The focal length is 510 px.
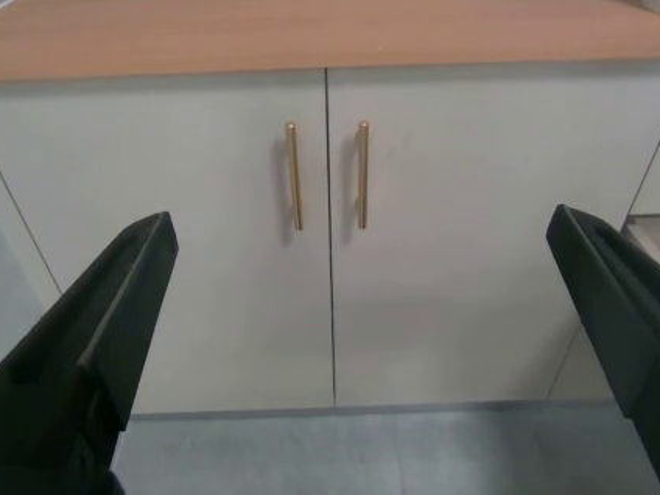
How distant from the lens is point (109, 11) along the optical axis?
0.68 meters

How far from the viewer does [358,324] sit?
81.6 cm

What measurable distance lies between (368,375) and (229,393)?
25.7 cm

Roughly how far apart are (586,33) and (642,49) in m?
0.06

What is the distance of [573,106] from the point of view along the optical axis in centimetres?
57.1

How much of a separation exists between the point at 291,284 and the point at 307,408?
0.41 m

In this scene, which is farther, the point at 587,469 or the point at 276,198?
the point at 587,469

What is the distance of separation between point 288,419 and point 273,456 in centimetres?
8.2

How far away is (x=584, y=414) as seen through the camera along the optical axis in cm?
104.2

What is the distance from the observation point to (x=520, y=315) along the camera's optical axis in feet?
2.65

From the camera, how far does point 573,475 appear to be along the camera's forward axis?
3.155ft

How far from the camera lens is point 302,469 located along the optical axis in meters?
0.98

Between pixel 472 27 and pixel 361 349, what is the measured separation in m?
0.52

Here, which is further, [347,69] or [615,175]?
[615,175]

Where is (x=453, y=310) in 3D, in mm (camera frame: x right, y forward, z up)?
(193, 801, -99)

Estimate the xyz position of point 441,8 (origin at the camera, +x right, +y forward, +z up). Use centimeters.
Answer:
(14.1, 64.8, 30.6)

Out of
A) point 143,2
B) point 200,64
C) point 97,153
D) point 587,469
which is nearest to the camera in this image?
point 200,64

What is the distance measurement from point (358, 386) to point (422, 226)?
1.264 ft

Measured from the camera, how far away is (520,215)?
67.6 centimetres

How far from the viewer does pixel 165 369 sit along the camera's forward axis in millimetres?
880

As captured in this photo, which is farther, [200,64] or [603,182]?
[603,182]

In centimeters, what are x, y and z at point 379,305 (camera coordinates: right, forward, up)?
(7.4, 78.8, -9.0)

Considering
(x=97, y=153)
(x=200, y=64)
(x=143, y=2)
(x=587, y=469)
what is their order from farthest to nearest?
1. (x=587, y=469)
2. (x=143, y=2)
3. (x=97, y=153)
4. (x=200, y=64)
